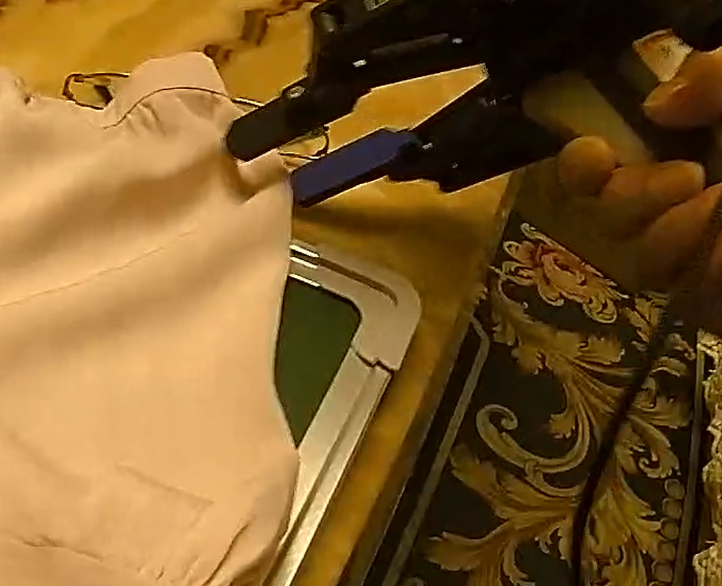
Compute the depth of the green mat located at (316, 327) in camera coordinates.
293 millimetres
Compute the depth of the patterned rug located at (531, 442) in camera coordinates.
947 millimetres
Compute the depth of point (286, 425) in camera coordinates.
243 millimetres
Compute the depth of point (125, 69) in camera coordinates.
420 millimetres
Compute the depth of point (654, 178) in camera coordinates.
216 millimetres
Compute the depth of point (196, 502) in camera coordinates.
214 millimetres
